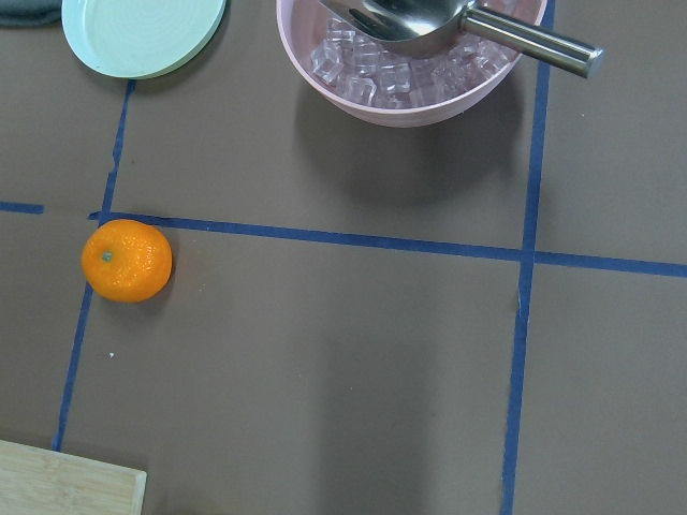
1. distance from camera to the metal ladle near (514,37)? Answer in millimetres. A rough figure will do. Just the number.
326
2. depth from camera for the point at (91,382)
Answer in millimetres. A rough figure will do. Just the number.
459
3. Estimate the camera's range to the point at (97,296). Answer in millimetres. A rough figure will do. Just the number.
472
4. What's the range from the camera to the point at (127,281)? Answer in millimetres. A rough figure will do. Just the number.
415
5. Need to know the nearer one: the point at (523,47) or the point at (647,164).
point at (523,47)
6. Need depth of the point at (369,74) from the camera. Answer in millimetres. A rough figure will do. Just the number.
400
